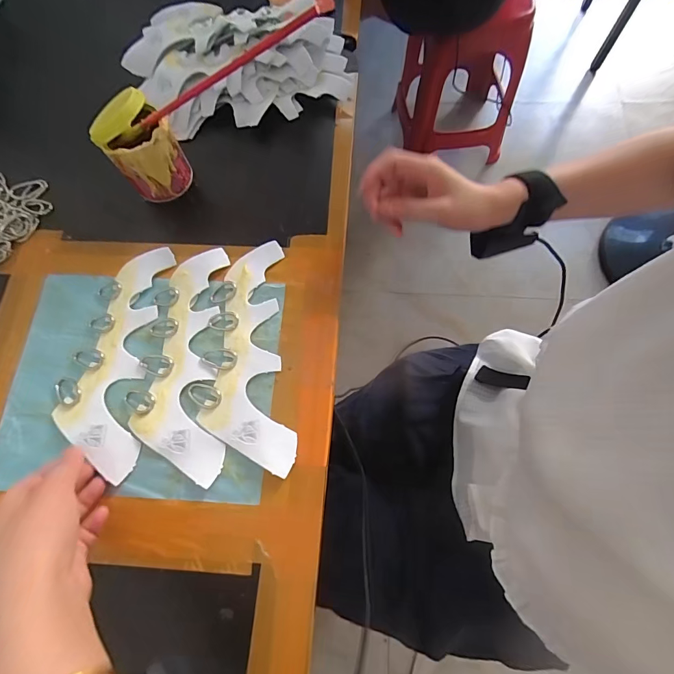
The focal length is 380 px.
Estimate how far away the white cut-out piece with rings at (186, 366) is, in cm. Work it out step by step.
Opposite edges: (211, 249), (205, 490)
Real span ≈ 22.4 cm
Span in the image = sqrt((211 - 205)^2 + (490 - 249)^2) = 241 px
Depth = focal length * real span / span in the image = 380 * 22.4 / 241 = 35.3 cm
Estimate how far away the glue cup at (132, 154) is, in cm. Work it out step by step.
Opposite edges: (106, 105), (185, 193)
Real span ≈ 12.1 cm
Span in the image = sqrt((185 - 106)^2 + (193 - 105)^2) = 118 px
Depth = focal length * real span / span in the image = 380 * 12.1 / 118 = 39.0 cm
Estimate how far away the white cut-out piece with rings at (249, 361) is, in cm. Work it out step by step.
Opposite edges: (262, 244), (278, 477)
Real span ≈ 21.8 cm
Span in the image = sqrt((278 - 262)^2 + (477 - 244)^2) = 234 px
Depth = focal length * real span / span in the image = 380 * 21.8 / 234 = 35.4 cm
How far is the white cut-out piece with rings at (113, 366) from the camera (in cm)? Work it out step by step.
Opposite edges: (157, 248), (112, 485)
Real span ≈ 22.9 cm
Span in the image = sqrt((157 - 112)^2 + (485 - 248)^2) = 241 px
Depth = focal length * real span / span in the image = 380 * 22.9 / 241 = 36.1 cm
